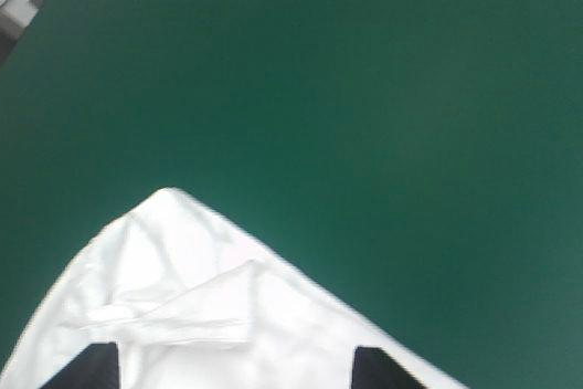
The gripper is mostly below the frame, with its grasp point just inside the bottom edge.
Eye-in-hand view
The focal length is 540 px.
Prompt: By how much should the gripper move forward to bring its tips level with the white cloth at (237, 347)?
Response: Approx. 16.3 cm.

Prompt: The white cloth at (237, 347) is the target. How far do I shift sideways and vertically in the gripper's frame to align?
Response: It's 0.3 cm to the right and 9.2 cm down in the gripper's frame.

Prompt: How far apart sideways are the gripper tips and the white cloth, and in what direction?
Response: Probably 0.3 cm to the right.

